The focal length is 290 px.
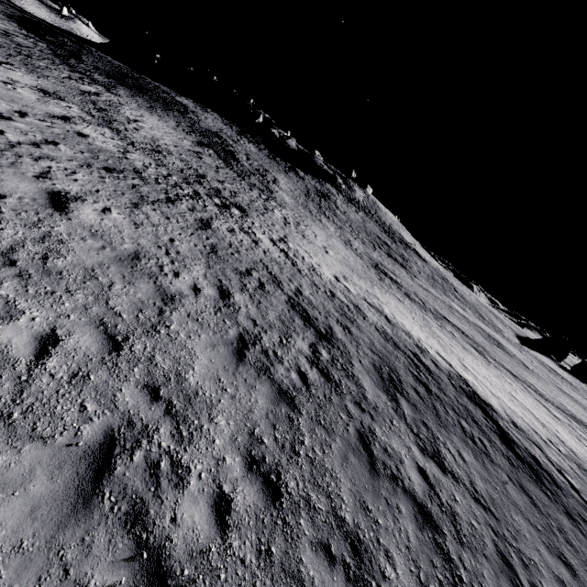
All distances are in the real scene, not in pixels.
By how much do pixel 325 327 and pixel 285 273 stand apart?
13.3 feet

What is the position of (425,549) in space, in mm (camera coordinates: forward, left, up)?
(6074, -2724, -5305)

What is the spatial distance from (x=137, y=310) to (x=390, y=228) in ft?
241

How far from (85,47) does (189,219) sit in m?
59.7

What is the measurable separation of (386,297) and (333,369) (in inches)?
651

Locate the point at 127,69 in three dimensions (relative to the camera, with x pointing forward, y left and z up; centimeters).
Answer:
(5084, 2884, 3885)

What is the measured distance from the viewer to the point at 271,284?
41.0 feet

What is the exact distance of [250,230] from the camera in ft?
59.8

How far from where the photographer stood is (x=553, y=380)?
141 ft

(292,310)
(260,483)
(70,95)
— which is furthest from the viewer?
(70,95)

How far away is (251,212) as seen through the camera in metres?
23.2

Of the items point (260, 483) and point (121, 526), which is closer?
point (121, 526)

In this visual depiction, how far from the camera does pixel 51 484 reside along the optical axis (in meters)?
3.79

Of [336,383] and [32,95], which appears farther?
[32,95]

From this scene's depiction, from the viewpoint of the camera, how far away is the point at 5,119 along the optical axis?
11492 mm

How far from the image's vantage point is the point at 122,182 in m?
12.9

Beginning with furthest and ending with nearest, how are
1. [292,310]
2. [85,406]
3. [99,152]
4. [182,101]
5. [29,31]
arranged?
[182,101], [29,31], [99,152], [292,310], [85,406]

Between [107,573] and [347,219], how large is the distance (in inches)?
2112

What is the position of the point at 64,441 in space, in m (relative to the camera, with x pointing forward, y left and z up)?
(4.20, 3.27, -2.12)

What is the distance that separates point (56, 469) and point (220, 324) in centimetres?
469

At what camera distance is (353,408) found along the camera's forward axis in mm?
8500

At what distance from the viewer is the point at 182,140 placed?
33250mm

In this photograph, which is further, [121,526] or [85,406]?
[85,406]
